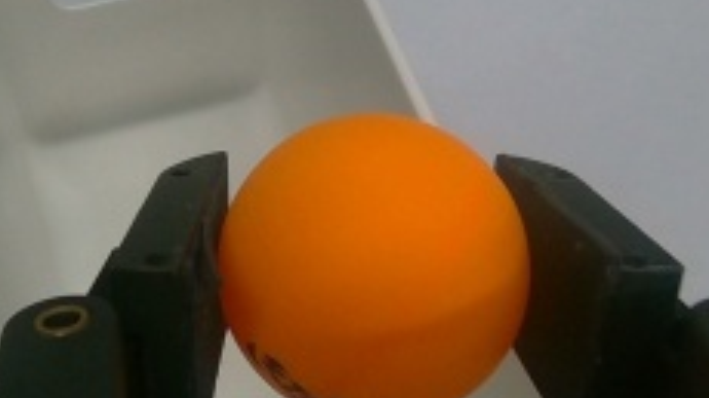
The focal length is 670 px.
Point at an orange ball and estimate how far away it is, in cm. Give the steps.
Location: (371, 236)
Opposite edges: (220, 268), (528, 268)
Apparent size = 528 − 220 = 308 px
Physical size ≈ 4.1 cm
Depth = focal length × physical size / apparent size = 670 × 4.1 / 308 = 8.9 cm
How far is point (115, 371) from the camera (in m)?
0.065
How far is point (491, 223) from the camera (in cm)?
8.6
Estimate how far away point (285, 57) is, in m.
0.222
